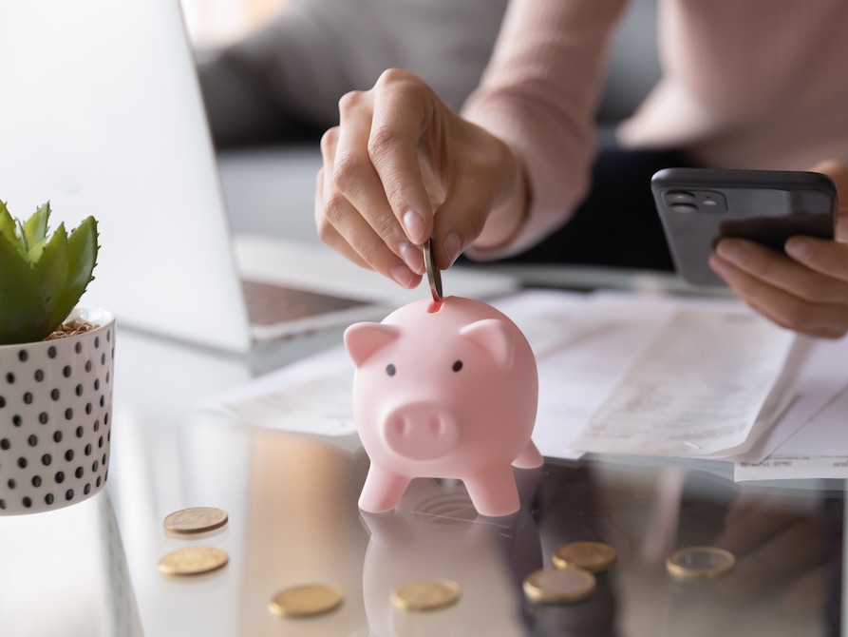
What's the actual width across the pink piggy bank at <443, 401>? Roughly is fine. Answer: I'd estimate 7 cm.
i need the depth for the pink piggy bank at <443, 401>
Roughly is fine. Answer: That's 53 cm.
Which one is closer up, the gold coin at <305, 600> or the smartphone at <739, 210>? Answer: the gold coin
